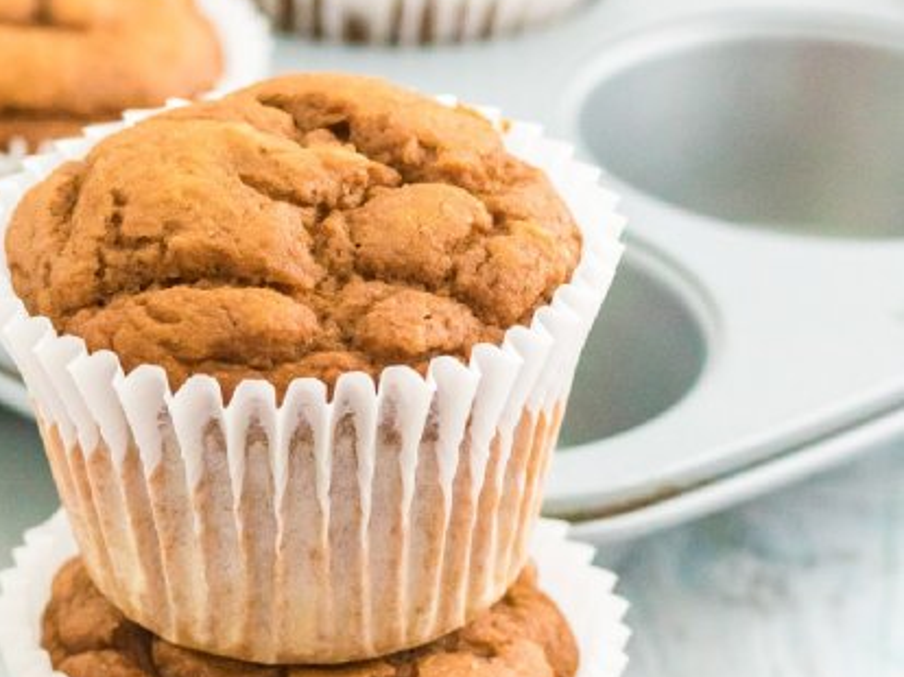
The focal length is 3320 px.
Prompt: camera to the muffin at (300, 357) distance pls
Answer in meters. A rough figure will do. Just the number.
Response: 0.35

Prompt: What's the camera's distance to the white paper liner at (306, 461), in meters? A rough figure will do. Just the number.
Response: 0.36

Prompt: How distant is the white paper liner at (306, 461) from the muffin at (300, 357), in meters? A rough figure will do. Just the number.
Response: 0.01

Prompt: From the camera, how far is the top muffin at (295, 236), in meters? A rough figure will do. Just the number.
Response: 0.36

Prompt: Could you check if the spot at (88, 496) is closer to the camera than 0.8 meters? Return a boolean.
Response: true

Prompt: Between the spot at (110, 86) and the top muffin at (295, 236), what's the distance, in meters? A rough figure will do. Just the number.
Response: 0.14

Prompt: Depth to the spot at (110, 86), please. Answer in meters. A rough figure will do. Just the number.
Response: 0.49

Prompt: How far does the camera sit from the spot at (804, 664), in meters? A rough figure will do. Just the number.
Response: 0.46

